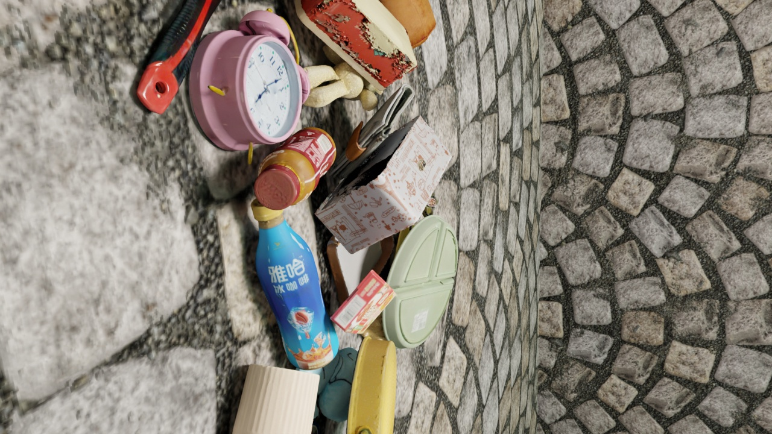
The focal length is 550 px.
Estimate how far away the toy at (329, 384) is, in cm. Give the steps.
Edge pixels: (348, 347), (336, 421)
Physical size ≈ 10.2 cm
Size in pixels = sqrt((348 - 336)^2 + (421 - 347)^2) = 75 px
Depth = focal length * physical size / size in pixels = 550 * 10.2 / 75 = 74.8 cm
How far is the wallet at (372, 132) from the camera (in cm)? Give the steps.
Edge pixels: (413, 89), (330, 176)
Physical size ≈ 16.1 cm
Size in pixels = sqrt((413 - 330)^2 + (176 - 89)^2) = 120 px
Depth = focal length * physical size / size in pixels = 550 * 16.1 / 120 = 73.8 cm
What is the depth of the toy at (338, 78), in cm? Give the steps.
Edge pixels: (310, 92), (381, 92)
Physical size ≈ 9.3 cm
Size in pixels = 381 - 310 = 71 px
Depth = focal length * physical size / size in pixels = 550 * 9.3 / 71 = 72.0 cm
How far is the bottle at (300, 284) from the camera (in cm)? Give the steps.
Edge pixels: (255, 199), (306, 369)
Physical size ≈ 20.0 cm
Size in pixels = sqrt((306 - 255)^2 + (369 - 199)^2) = 177 px
Depth = focal length * physical size / size in pixels = 550 * 20.0 / 177 = 62.1 cm
